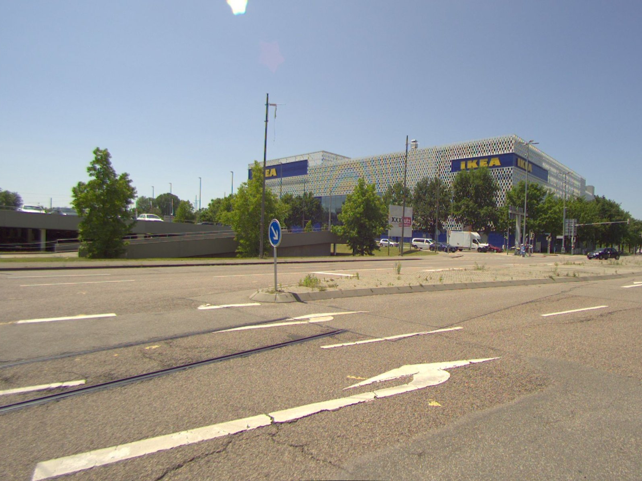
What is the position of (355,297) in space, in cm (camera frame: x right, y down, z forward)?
(86, 135, 959)

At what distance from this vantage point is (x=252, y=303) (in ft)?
28.0

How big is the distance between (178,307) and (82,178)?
2127cm

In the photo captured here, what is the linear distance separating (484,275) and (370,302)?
267 inches

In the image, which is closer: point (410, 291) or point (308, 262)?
point (410, 291)

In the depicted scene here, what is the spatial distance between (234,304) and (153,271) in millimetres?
9206

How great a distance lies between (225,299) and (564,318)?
7.07 metres

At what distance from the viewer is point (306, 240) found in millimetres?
40986

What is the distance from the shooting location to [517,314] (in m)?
7.81

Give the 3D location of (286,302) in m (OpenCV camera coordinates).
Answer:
(-0.76, 1.34, 8.86)

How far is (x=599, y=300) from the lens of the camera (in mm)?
9939

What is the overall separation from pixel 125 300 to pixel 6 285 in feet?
14.7

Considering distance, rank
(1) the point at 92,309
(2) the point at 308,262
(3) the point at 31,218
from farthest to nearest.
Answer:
(3) the point at 31,218
(2) the point at 308,262
(1) the point at 92,309

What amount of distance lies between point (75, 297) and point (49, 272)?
7708 millimetres

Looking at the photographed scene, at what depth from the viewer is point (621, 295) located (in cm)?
1088

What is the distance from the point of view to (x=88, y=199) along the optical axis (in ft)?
82.5

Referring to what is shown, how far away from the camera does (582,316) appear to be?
25.6 feet

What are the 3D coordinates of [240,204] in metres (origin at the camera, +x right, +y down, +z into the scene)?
(-6.40, -2.76, 32.20)

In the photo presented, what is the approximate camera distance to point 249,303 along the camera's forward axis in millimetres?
8660

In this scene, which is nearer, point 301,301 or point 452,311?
point 452,311

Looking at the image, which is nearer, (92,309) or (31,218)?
(92,309)

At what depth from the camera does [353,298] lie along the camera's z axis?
9.39m

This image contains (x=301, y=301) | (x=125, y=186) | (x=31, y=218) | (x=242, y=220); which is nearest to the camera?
(x=301, y=301)
